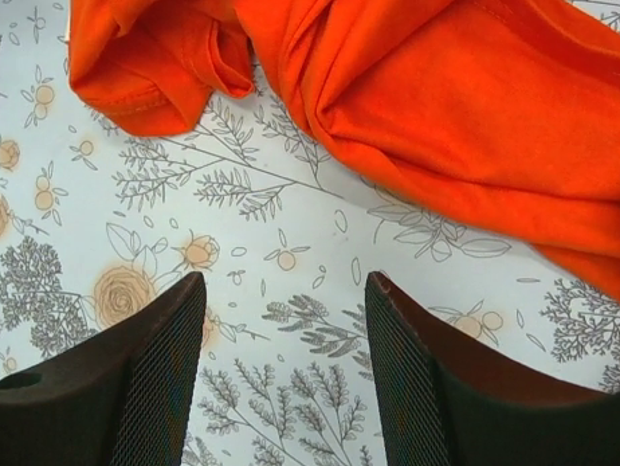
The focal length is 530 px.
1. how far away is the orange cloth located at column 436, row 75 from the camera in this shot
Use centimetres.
The depth is 22.2 cm.
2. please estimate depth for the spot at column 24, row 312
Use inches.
The camera is 12.1 in from the spot at column 24, row 312.
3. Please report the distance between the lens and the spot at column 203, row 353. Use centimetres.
I'd estimate 27.5 cm.
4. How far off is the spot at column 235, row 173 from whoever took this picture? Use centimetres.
Estimated at 26.5 cm.
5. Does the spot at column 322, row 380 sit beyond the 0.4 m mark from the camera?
No.
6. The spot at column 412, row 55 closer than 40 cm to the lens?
Yes.
